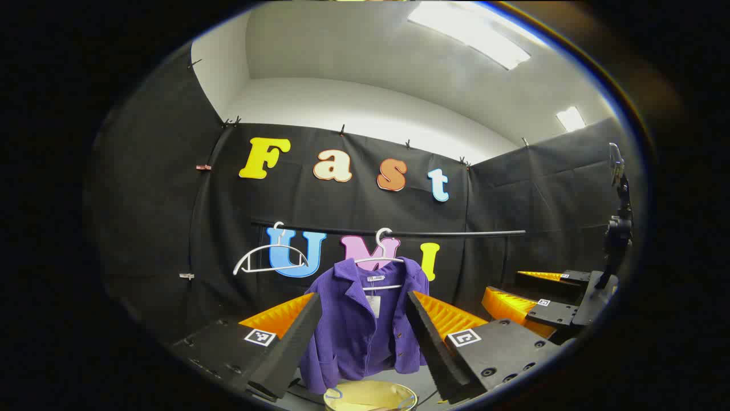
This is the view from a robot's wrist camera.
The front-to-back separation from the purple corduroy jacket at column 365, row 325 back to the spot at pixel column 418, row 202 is 78 centimeters.
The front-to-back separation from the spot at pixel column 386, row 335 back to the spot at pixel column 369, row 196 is 64 centimeters.
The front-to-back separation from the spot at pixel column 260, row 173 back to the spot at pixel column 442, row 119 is 94 centimeters.
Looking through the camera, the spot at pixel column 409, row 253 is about 103 centimeters away.
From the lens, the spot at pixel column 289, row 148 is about 101 centimeters away.
